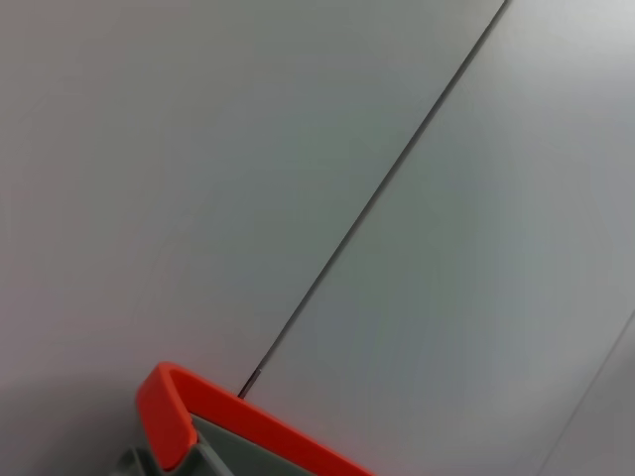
Which of these is closer to the viewer: the orange clip at <163, 413> or the point at <125, 229>? Reply in plain English.
In this photo, of the orange clip at <163, 413> and the point at <125, 229>, the one closer to the camera is the orange clip at <163, 413>.
What distance separates the point at <223, 308> from the camera? Reply in plain English.
Along the camera's viewing axis, the point at <223, 308> is 18in out.
How far does the point at <340, 332> lie from the point of view of this shot? Reply in plain English.
The point at <340, 332> appears at a camera distance of 21in.
What depth would a depth sensor at the camera report for the point at <61, 221>? Reply in plain English.
From the lens, the point at <61, 221> is about 16in away.
From the camera, how far is the point at <218, 239>? Reply in plain English.
The point at <218, 239> lies at roughly 18in from the camera.
Find the real distance, not the image one, between the orange clip at <163, 413> and the point at <48, 337>. Reply in plain English.
distance from the orange clip at <163, 413> to the point at <48, 337> is roughly 5in
